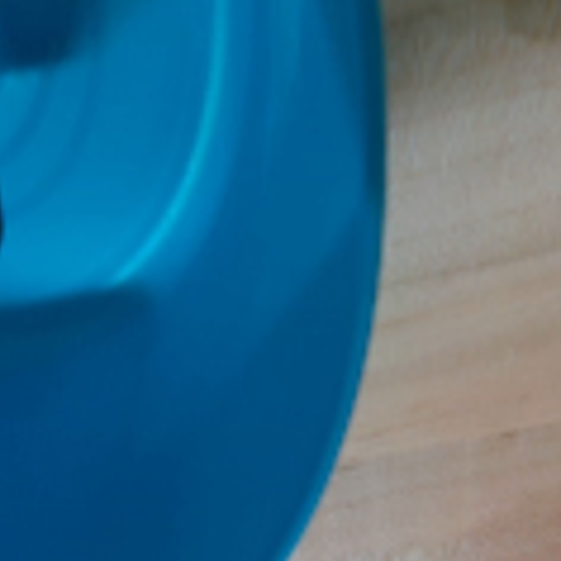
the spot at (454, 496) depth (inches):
4.5
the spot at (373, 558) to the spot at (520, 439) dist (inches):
1.4
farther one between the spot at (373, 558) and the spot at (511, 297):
spot at (373, 558)
